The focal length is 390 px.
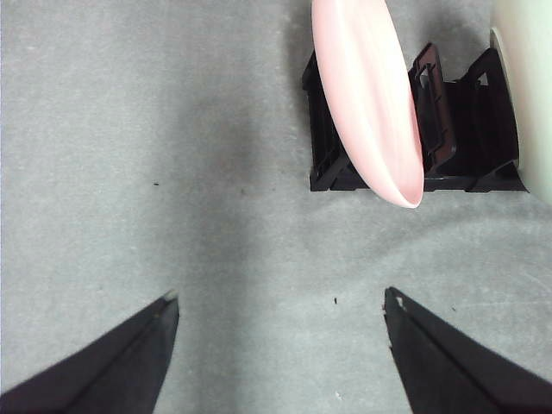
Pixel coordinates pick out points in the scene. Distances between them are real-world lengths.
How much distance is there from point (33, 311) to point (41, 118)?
15.9cm

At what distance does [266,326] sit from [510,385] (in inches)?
10.26

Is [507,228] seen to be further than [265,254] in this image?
Yes

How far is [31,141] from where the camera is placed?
32.4 centimetres

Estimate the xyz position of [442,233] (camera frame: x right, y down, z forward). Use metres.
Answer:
(0.152, 0.025, 0.375)

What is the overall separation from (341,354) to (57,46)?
0.366m

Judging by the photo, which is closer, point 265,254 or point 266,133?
point 265,254

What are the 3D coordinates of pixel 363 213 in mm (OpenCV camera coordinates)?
(76, 6, 365)

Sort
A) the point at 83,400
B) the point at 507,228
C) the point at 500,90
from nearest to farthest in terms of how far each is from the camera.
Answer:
the point at 83,400
the point at 500,90
the point at 507,228

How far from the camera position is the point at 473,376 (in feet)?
0.245

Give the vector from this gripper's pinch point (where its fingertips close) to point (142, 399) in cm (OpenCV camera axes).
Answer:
(-3.6, 1.8, -2.5)

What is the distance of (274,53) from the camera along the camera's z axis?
1.304 feet

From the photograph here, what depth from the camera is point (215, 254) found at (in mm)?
327

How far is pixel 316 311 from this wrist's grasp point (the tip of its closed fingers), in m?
0.216

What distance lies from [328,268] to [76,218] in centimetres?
21.1

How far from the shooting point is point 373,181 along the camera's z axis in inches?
9.76

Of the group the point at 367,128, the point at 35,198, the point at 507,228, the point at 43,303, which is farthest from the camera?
the point at 507,228

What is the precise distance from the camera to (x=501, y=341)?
1.159 ft

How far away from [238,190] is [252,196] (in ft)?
0.044

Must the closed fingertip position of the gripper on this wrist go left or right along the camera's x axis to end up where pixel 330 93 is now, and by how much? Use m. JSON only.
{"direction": "right", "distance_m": 0.027}

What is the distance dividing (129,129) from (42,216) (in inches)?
3.91

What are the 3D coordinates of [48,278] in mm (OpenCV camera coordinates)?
(-176, 53, 296)

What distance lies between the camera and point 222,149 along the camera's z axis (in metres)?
0.355

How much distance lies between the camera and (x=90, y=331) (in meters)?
0.291

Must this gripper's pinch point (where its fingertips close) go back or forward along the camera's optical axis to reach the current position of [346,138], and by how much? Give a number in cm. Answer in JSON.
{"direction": "forward", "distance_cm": 11.3}

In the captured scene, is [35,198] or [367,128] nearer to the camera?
[367,128]

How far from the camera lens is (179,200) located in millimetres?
334
